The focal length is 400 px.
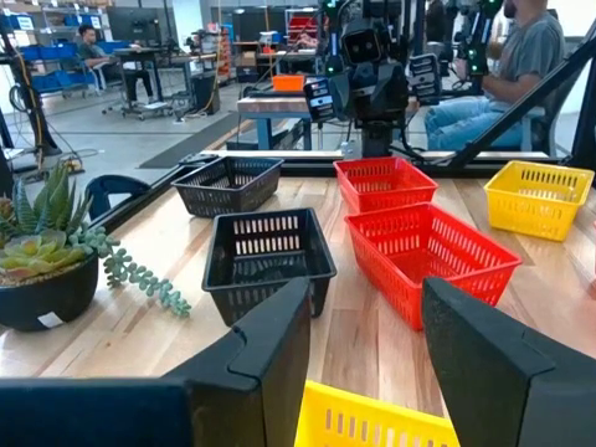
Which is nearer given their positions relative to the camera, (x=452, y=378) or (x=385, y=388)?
(x=452, y=378)

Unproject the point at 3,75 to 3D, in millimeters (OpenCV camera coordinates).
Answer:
(-2430, -1230, 3563)

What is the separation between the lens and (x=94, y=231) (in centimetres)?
41.7

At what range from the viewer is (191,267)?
1.546ft

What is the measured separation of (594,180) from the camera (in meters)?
0.634

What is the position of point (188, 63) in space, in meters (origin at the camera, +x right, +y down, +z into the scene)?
(-1.034, -1.520, 3.943)

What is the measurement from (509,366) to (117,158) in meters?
3.549

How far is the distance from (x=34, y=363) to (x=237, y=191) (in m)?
0.295

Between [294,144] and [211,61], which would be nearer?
[294,144]

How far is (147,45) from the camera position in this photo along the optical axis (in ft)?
12.968

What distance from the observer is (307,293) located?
0.310 ft

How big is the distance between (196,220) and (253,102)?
1191 millimetres

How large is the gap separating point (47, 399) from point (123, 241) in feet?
1.788

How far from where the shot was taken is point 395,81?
526 mm

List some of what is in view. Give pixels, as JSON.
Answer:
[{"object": "table", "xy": [308, 325]}]

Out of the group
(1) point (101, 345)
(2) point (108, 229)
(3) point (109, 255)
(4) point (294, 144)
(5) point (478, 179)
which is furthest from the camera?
(4) point (294, 144)

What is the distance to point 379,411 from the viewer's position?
0.208 meters

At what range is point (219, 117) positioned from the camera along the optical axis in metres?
4.338
